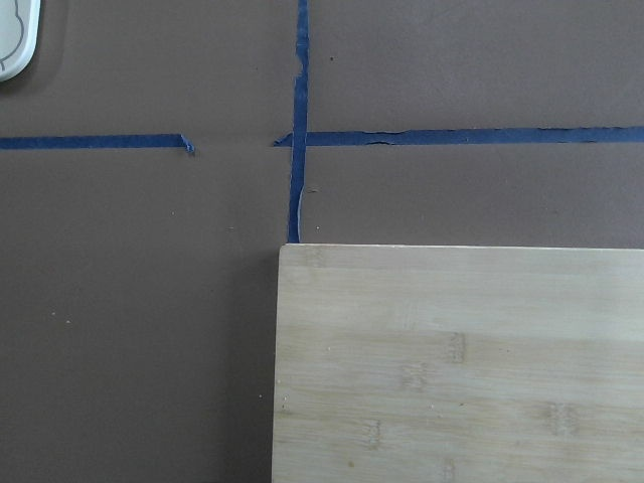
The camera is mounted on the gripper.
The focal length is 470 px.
the surface at (x=410, y=293) depth from viewpoint: 29.9 cm
the surface at (x=365, y=54) depth from viewpoint: 33.3 cm
farther from lens, the surface at (x=84, y=305) or the surface at (x=507, y=281): The surface at (x=84, y=305)
the surface at (x=599, y=466) observed depth: 27.2 cm
the surface at (x=588, y=276) or the surface at (x=307, y=227) in front: The surface at (x=588, y=276)
